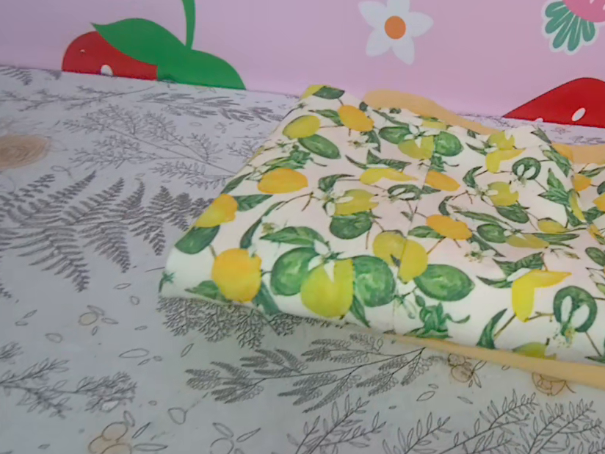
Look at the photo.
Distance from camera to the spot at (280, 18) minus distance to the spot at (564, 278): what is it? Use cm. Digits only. 26.8
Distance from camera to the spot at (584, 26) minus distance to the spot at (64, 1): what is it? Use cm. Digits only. -8.0
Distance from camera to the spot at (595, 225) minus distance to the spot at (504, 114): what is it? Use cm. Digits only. -19.9
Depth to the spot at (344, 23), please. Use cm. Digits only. 45.0
